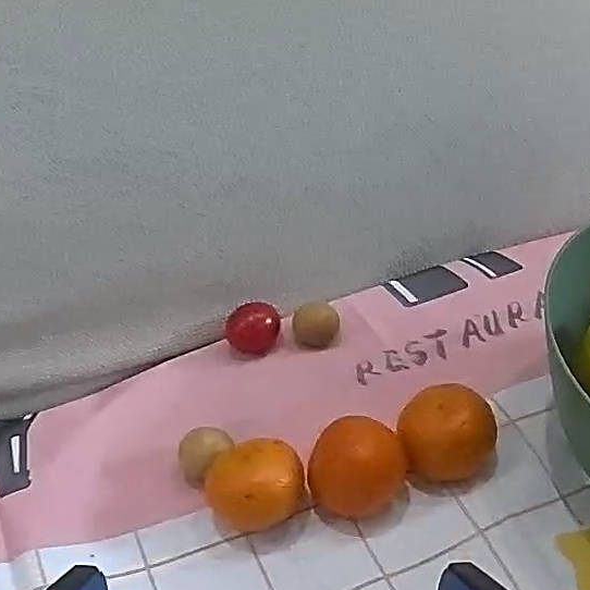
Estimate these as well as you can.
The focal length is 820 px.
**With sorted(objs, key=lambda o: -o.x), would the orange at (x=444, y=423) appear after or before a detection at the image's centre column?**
before

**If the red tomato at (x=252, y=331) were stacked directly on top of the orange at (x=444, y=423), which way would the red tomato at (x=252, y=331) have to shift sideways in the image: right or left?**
right

